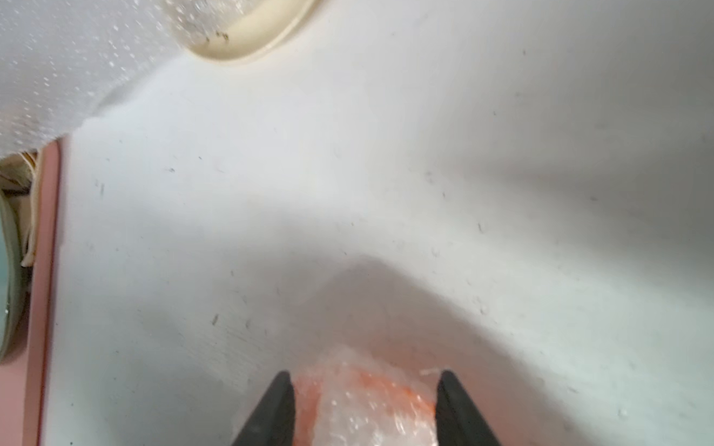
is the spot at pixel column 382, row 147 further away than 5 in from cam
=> Yep.
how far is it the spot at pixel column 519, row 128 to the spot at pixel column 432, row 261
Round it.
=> Just about 7 cm.
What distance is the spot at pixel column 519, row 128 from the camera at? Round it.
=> Roughly 15 cm from the viewpoint.
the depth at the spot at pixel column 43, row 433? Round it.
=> Looks like 34 cm.
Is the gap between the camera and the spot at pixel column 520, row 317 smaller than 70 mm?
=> Nope.
